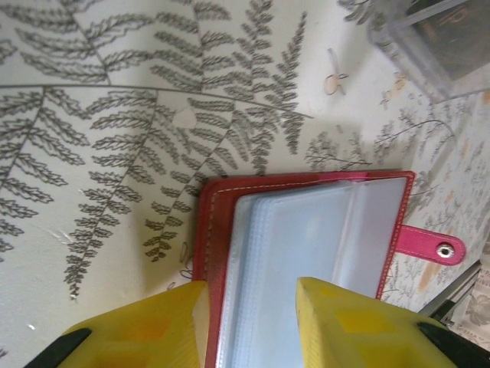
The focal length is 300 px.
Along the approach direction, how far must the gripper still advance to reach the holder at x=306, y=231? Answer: Roughly 28 millimeters ahead of the tips.
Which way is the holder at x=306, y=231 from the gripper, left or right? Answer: I'm going with right.
